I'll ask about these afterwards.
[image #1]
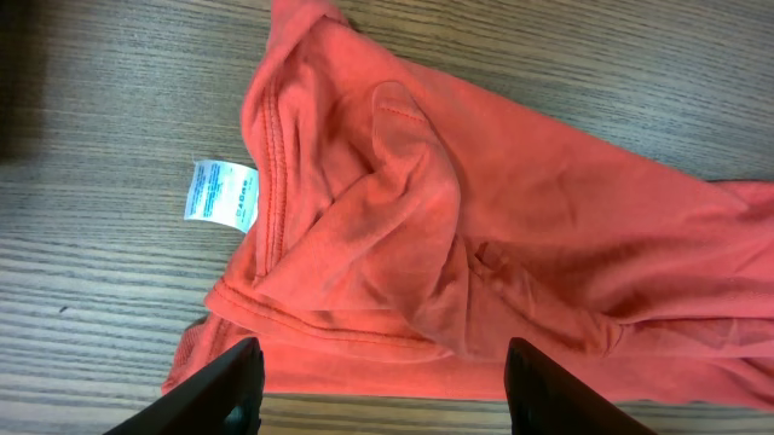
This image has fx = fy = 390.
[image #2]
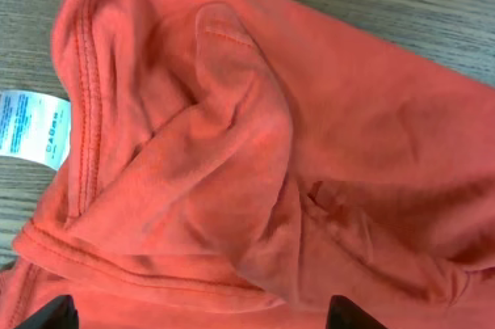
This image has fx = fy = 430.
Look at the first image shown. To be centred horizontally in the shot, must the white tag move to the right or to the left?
right
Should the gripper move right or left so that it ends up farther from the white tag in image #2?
right
